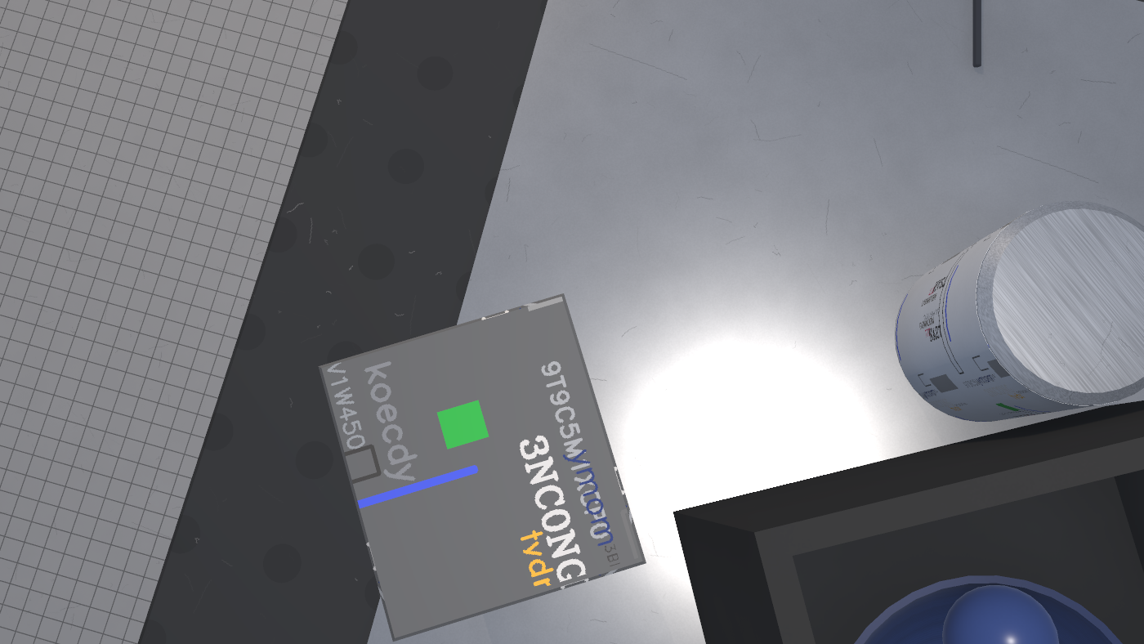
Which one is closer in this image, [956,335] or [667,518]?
[956,335]

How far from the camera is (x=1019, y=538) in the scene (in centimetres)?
48.6

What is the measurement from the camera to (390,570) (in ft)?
0.905

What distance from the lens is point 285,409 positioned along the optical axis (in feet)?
1.633

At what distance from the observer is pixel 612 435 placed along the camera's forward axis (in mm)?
495

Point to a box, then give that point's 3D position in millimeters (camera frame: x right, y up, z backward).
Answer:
(480, 467), at (-23, -36, -280)

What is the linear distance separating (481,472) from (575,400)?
0.030 metres

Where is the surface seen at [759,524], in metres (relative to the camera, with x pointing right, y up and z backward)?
(0.050, -0.054, -0.295)

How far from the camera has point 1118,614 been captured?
481 mm

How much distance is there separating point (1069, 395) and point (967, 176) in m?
0.155

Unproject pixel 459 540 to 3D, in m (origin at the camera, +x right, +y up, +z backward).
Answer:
(-0.028, -0.054, -0.277)

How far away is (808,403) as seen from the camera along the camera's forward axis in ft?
1.631

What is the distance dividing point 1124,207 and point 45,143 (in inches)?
45.08

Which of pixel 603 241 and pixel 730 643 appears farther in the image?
pixel 603 241

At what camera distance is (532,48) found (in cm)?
52.2

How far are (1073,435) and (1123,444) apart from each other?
7.6 cm

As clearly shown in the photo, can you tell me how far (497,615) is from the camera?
484 mm
